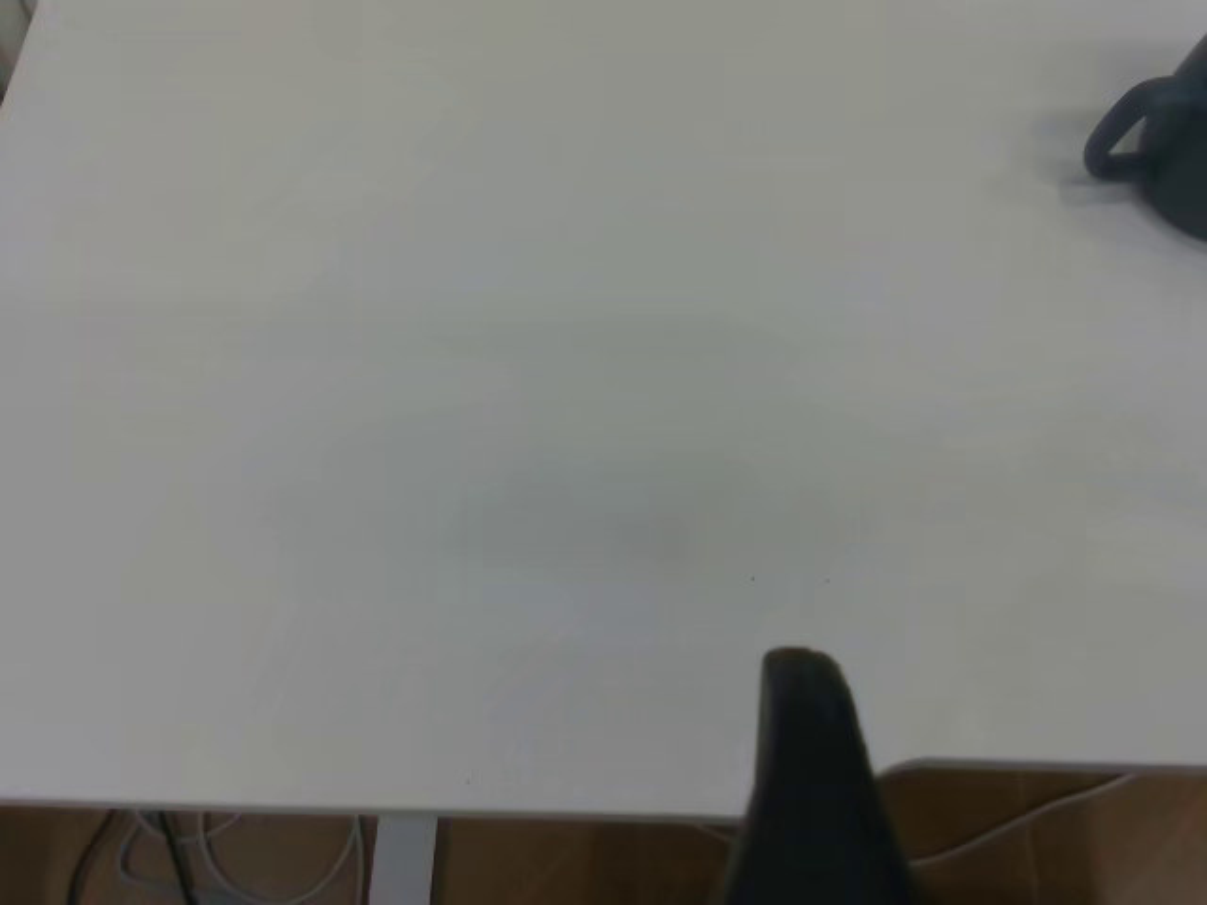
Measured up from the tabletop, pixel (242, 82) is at 0.000 metres.
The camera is 0.452 metres above the tabletop.
